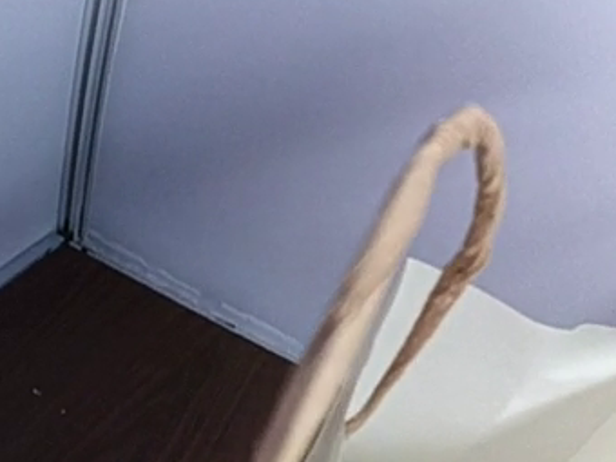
Query: the depth at point (x=332, y=180)? (in metres) Tell me briefly.
Result: Approximately 0.662 metres.
Query: Which is further into the scene, point (x=240, y=200) or point (x=557, y=84)? Tell me briefly.
Result: Point (x=240, y=200) sits farther back.
Query: How far off is point (x=473, y=174) from whoever took this picture? (in metres) Tell me briefly.
Result: It's roughly 0.608 metres from the lens.
